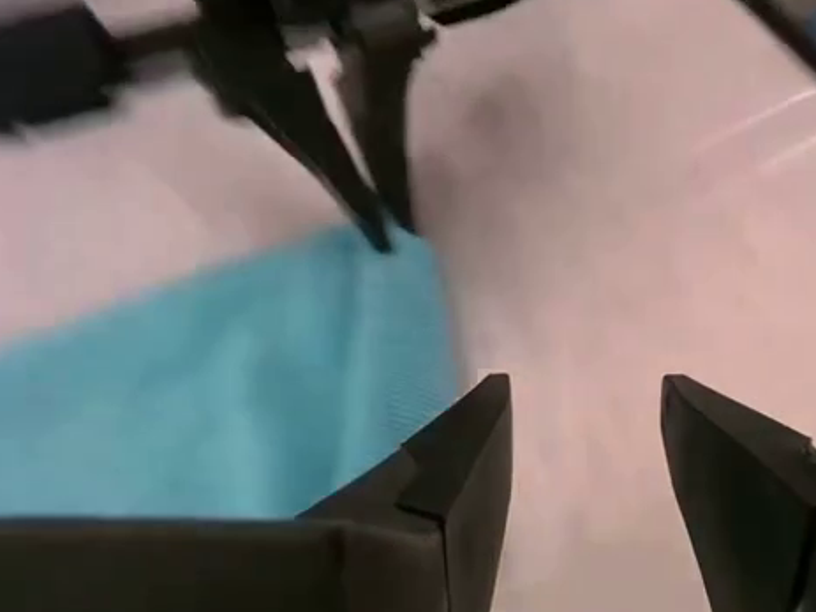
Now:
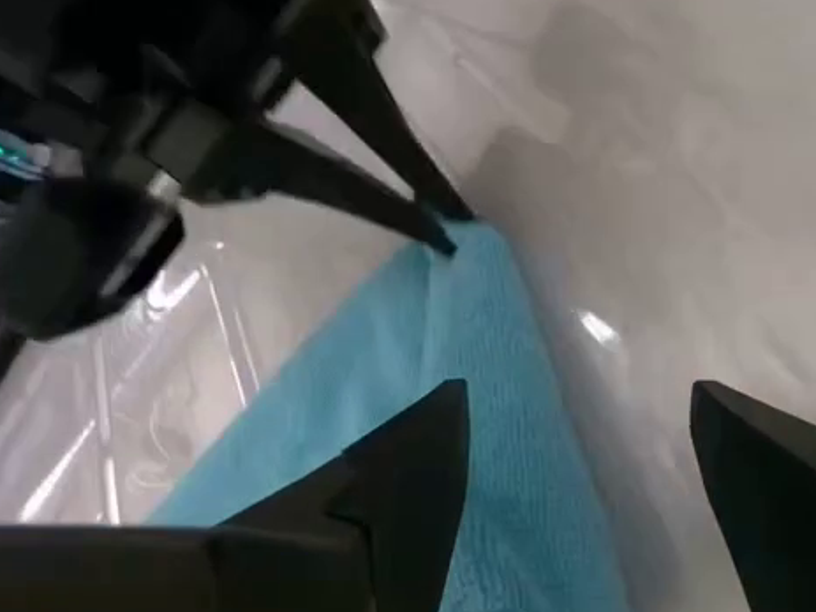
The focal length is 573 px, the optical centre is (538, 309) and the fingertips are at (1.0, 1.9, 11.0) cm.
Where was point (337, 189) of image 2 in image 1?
[321, 149]
